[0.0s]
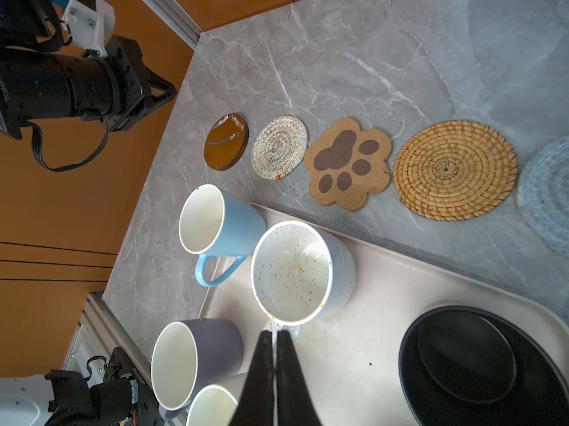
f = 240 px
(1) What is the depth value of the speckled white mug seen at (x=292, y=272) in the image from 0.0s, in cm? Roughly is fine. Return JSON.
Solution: {"result_cm": 31}
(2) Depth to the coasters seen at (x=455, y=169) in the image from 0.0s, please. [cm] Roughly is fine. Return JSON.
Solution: {"result_cm": 26}
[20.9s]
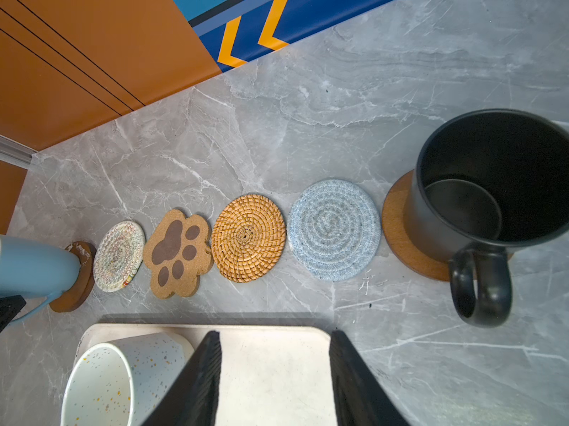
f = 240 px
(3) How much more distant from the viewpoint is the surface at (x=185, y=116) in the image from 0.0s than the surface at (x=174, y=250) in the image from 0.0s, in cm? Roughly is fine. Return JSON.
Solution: {"result_cm": 10}
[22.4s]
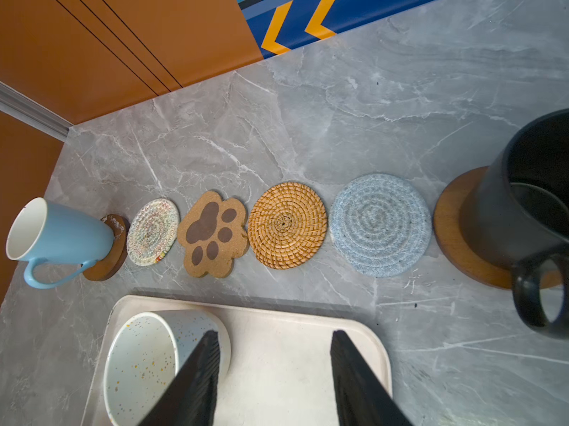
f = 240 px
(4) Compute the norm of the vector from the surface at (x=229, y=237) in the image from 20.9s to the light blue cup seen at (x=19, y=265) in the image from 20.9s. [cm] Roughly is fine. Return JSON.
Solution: {"result_cm": 29}
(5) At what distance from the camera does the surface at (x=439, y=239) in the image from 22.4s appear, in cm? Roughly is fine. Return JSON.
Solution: {"result_cm": 24}
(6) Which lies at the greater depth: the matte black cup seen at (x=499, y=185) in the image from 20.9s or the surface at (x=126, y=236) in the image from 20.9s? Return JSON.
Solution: {"result": "surface at (x=126, y=236) in the image from 20.9s"}
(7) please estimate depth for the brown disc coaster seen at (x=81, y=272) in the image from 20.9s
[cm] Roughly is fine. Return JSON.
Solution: {"result_cm": 39}
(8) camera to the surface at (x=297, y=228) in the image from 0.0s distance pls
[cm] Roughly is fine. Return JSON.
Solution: {"result_cm": 25}
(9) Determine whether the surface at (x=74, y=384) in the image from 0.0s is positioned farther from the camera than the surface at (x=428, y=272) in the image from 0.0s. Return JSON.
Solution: {"result": true}
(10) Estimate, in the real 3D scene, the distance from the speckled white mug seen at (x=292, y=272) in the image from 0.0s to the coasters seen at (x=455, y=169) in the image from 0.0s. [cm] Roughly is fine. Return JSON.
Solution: {"result_cm": 21}
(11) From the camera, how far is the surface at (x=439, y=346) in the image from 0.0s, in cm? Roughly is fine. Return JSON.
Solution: {"result_cm": 23}
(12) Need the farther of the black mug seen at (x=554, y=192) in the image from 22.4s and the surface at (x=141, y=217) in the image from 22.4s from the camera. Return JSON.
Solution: {"result": "surface at (x=141, y=217) in the image from 22.4s"}
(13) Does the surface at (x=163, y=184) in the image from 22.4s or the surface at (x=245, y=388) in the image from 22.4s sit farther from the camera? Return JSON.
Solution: {"result": "surface at (x=163, y=184) in the image from 22.4s"}
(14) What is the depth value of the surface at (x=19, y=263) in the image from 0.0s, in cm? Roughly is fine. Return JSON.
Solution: {"result_cm": 51}
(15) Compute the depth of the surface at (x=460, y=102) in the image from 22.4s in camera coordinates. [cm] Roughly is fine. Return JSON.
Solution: {"result_cm": 28}
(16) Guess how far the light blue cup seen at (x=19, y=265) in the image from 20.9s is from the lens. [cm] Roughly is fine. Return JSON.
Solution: {"result_cm": 32}
